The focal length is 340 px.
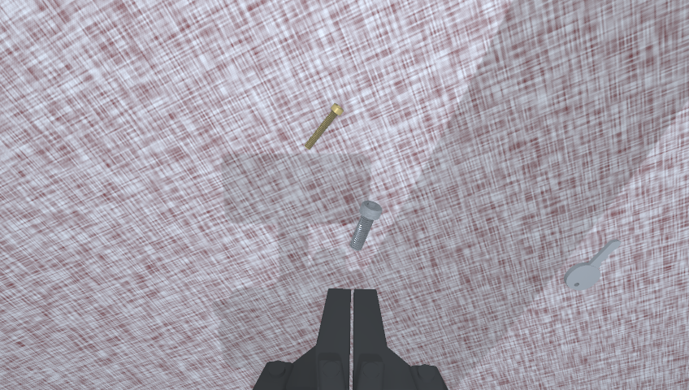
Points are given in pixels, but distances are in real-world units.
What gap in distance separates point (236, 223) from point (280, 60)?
0.123 metres

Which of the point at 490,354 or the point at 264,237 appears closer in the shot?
the point at 264,237

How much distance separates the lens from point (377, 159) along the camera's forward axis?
0.235 m

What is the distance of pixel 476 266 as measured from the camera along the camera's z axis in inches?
10.92

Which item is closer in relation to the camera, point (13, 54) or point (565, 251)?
point (13, 54)

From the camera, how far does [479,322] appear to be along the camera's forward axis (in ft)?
1.005

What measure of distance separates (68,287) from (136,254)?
76mm

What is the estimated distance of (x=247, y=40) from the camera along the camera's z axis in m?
0.201

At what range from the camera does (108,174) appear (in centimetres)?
24.2

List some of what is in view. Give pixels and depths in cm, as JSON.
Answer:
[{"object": "key", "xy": [590, 269], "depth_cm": 27.3}, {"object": "bolt", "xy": [324, 125], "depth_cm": 21.8}]

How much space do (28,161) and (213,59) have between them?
15.4 cm

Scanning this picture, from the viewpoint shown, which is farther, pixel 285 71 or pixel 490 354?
pixel 490 354

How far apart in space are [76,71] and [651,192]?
39.2cm

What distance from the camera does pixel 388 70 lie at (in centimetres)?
20.9

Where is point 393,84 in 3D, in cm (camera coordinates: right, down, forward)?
(3.0, -6.8, 21.2)

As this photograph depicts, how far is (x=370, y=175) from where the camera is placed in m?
0.241

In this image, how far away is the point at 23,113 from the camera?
222 mm

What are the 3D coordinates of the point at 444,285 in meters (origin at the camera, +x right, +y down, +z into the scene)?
(0.083, 0.076, 0.287)
